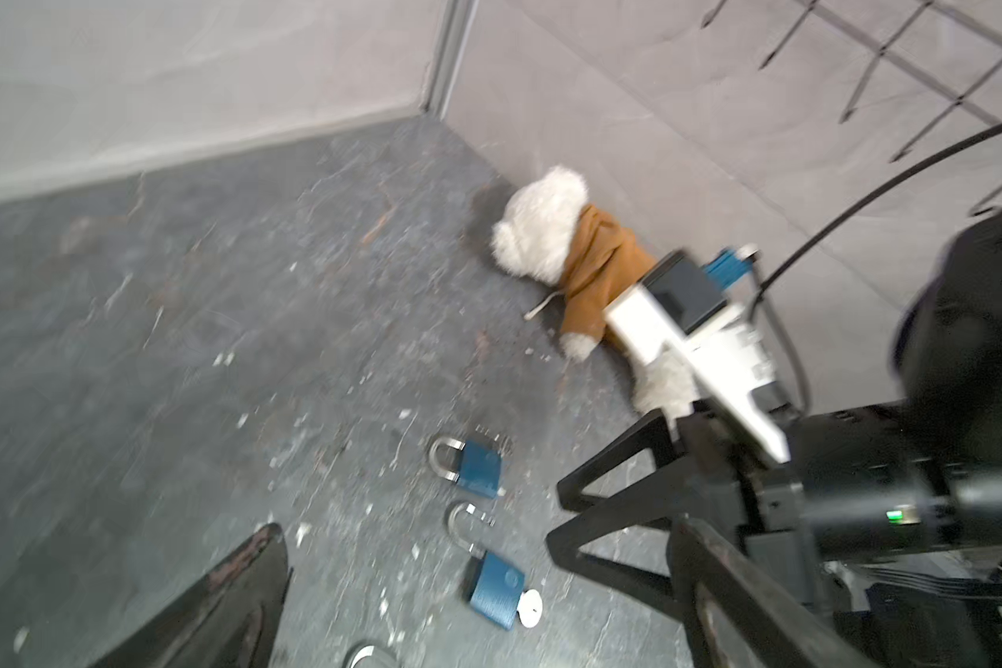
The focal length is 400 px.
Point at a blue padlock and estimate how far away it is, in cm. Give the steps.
Location: (478, 474)
Edges: (429, 447), (500, 478)
Span in pixels = √((500 − 429)² + (478 − 447)²) = 77 px
Physical span ≈ 6.5 cm
Distance = focal length × physical span ÷ span in pixels = 400 × 6.5 ÷ 77 = 33.8 cm
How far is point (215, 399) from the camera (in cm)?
29.7
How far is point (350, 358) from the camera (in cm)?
35.8
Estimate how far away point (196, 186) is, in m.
0.397
